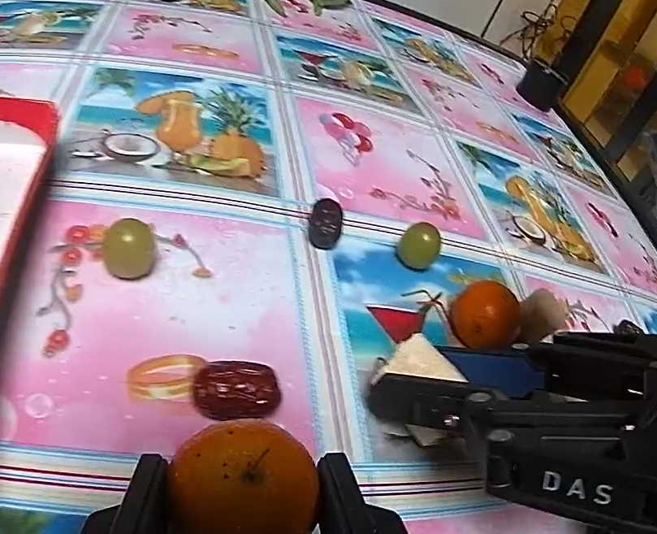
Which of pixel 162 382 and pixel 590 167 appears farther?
pixel 590 167

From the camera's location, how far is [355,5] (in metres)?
0.627

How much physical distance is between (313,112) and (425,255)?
15.5cm

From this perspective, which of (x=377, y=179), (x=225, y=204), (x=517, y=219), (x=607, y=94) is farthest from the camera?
(x=607, y=94)

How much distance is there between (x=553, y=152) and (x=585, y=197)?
81 mm

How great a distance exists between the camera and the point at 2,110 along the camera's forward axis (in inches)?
8.41

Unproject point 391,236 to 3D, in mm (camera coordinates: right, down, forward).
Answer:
(37, -18, 291)

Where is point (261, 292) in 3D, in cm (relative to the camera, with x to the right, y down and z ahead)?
(-3.0, 1.1, 22.4)

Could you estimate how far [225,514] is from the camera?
0.092 m

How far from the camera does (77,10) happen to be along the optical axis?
0.380m

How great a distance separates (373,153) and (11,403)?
280 millimetres

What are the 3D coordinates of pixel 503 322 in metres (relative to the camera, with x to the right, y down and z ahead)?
(0.088, 0.025, 0.239)

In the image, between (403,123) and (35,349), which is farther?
(403,123)

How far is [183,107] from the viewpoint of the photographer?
12.17 inches

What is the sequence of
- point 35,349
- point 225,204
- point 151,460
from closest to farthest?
point 151,460, point 35,349, point 225,204

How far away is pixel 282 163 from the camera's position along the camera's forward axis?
0.984 feet

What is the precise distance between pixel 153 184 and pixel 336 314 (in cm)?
11.5

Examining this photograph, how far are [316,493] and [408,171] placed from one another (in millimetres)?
281

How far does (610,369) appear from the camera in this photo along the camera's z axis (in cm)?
17.5

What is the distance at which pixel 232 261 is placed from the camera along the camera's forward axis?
23.1 cm

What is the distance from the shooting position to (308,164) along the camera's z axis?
0.309m

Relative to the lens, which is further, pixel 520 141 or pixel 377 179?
pixel 520 141
